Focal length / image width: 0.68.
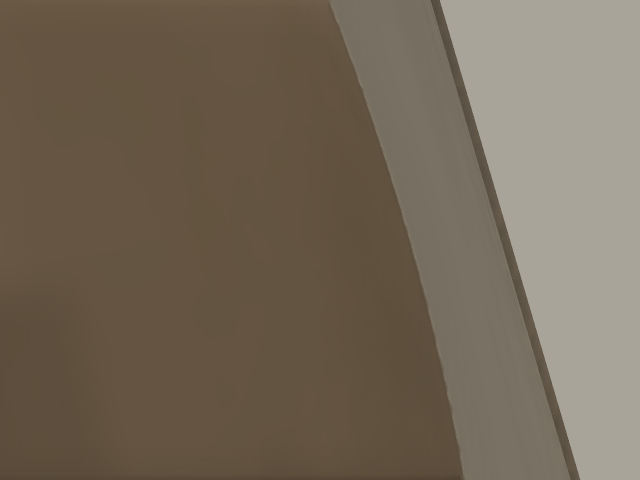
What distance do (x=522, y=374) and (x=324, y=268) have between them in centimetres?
13.3

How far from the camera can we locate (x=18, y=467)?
0.075 metres

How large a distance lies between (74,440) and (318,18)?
0.340 m

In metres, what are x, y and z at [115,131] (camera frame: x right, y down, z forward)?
(-0.054, -0.029, 0.116)

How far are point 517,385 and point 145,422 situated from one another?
0.080 m

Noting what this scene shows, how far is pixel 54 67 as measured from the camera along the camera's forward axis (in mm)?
103

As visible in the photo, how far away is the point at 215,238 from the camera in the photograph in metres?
0.144

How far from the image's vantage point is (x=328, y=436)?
0.178 m

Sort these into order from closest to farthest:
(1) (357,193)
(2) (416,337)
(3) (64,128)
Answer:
(3) (64,128)
(1) (357,193)
(2) (416,337)

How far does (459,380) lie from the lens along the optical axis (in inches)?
0.86

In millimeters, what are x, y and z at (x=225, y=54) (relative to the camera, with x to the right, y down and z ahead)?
(-40, -78, 185)

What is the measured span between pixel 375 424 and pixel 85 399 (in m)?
0.171

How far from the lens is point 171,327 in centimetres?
11.5

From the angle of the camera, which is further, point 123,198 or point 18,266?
point 123,198

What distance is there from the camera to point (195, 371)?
0.119 metres

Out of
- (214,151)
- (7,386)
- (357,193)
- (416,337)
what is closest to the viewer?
(7,386)

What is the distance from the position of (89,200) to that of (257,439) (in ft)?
0.281

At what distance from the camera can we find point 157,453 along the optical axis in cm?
10.1

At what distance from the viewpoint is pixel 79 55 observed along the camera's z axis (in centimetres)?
11.1

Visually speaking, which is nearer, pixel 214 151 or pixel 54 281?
pixel 54 281

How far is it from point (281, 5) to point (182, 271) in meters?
0.212

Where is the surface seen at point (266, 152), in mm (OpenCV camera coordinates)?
(-24, -39, 195)

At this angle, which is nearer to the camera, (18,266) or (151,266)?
(18,266)
